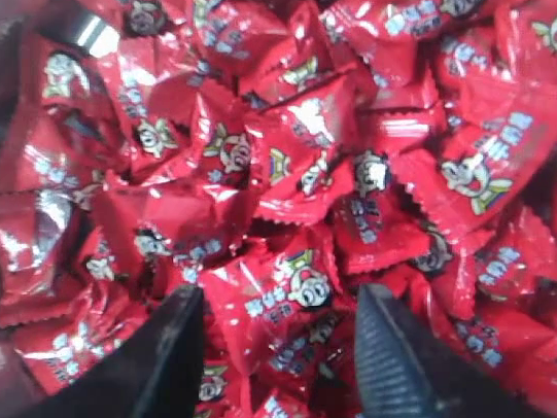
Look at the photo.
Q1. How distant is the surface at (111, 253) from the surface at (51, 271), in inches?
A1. 1 inch.

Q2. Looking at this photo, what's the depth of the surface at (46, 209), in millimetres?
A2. 159 millimetres.

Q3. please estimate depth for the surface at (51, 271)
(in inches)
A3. 6 inches.

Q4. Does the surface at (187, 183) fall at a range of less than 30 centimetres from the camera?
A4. Yes.

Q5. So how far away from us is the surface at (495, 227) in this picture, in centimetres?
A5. 12 centimetres.

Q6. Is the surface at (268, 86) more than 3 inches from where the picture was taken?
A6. Yes.

